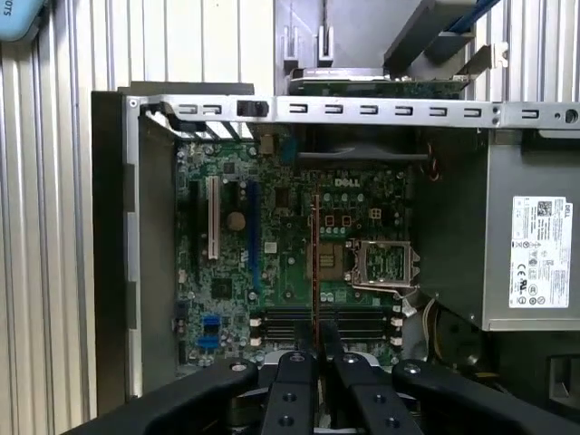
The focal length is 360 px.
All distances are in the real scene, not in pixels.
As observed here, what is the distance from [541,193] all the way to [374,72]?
16.5 centimetres

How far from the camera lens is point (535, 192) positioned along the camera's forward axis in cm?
24.3

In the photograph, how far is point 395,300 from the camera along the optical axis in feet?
1.279

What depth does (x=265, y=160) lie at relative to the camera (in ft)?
1.244

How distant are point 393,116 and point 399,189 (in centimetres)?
17.1

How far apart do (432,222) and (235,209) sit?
197mm

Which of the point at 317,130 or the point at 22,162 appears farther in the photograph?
the point at 22,162

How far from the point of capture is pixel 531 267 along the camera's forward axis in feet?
0.807

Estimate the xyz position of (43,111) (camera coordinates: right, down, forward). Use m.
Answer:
(-0.269, -0.121, 0.386)

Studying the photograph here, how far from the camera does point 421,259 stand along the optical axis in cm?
35.8

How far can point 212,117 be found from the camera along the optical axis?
222mm

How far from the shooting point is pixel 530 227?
0.802 feet

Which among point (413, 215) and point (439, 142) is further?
point (413, 215)

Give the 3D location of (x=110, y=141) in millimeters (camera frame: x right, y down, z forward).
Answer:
(-114, -50, 224)

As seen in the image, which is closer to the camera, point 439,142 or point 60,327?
point 439,142

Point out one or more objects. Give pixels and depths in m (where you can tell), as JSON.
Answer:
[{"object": "ram", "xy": [316, 264]}, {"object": "motherboard", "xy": [273, 227], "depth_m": 0.383}]

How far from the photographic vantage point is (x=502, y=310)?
0.811ft

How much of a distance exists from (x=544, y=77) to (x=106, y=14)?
1.589 feet
